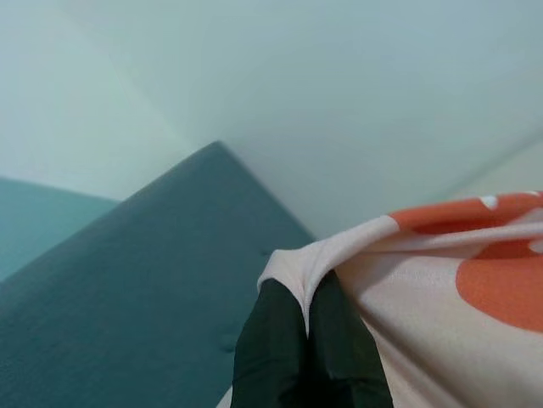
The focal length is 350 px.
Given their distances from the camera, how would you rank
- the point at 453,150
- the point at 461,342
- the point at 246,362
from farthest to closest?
1. the point at 453,150
2. the point at 461,342
3. the point at 246,362

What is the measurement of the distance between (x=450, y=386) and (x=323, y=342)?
0.043m

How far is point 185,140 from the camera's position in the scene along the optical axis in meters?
0.875

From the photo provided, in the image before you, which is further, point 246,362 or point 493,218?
point 493,218

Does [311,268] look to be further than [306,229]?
No

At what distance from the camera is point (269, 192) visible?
2.876 feet

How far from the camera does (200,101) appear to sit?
0.822 meters

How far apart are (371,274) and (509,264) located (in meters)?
0.039

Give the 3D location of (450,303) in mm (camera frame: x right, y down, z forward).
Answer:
(47, 28, 92)

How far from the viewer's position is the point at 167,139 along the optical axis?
88.0cm

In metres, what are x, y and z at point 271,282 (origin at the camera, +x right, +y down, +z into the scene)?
(-0.001, 0.019, 0.082)

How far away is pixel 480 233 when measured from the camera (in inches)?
3.80

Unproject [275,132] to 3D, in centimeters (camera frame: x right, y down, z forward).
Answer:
(0.0, -16.7, 83.8)

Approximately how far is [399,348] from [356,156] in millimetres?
801

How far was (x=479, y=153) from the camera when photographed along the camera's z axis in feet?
2.723

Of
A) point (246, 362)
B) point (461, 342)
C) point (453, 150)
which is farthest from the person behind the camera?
point (453, 150)

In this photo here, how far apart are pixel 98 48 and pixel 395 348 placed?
3.020 feet

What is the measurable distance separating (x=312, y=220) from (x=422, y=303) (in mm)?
865

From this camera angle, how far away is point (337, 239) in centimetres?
8.9

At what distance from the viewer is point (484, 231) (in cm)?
9.7

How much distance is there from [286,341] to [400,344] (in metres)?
0.040

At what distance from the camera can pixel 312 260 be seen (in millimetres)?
86
